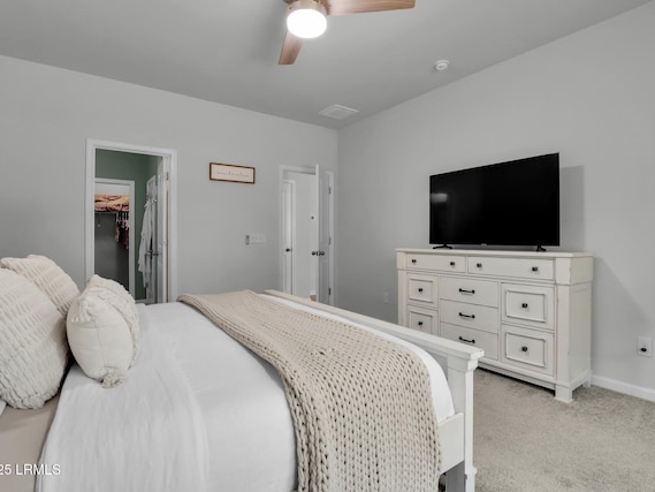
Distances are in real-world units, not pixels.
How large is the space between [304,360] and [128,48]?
2970 mm

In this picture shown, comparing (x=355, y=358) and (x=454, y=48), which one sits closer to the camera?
(x=355, y=358)

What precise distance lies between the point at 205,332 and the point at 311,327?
1.61 ft

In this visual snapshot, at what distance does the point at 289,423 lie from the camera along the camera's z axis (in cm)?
96

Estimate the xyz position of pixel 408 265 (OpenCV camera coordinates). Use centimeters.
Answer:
(76, 18, 323)

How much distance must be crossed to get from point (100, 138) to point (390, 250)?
315 cm

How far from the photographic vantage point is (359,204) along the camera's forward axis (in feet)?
14.8

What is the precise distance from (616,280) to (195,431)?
2777 mm

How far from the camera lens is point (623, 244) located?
2318 mm

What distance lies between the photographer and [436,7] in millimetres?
2248

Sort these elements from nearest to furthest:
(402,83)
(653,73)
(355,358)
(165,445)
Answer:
(165,445)
(355,358)
(653,73)
(402,83)

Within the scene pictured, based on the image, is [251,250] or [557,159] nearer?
[557,159]

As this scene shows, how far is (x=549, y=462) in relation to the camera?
161cm

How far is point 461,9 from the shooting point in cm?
227

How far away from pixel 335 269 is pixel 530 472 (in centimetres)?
347

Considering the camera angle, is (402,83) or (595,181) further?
(402,83)

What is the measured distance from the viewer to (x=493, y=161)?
3055 mm

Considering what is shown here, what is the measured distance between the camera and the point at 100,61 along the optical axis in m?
3.01

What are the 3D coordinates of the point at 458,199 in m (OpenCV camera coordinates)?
(1.19, -0.42, 3.10)

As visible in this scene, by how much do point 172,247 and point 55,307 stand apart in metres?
2.40

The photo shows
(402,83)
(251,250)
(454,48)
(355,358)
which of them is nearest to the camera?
(355,358)

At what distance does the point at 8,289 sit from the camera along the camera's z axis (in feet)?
3.48

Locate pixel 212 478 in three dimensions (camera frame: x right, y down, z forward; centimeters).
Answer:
(-28, 56, 84)
